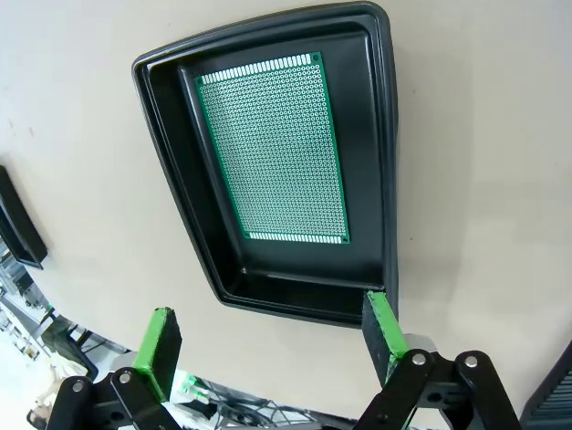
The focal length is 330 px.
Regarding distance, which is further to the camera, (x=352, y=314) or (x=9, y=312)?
(x=9, y=312)

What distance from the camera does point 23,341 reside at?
1.58 metres

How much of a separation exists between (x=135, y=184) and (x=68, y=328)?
2.76m

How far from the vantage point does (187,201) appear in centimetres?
20.4

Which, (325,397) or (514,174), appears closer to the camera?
(514,174)

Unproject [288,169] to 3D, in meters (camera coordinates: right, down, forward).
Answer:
(0.002, -0.027, 0.196)

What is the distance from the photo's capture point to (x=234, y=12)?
0.15m

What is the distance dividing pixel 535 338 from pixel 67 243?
0.53 meters

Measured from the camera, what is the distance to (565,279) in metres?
0.16

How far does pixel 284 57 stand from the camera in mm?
160

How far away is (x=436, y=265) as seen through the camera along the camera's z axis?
195 millimetres

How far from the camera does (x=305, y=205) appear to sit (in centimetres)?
20.7

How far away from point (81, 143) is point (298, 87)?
215 millimetres

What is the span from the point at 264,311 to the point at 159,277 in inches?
5.77

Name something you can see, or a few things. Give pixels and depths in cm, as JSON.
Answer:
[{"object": "green BCB", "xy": [278, 149], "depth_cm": 19.1}]

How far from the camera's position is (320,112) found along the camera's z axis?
170mm

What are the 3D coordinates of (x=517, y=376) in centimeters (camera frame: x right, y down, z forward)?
(21.1, 14.6, 22.1)

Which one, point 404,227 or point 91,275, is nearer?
point 404,227
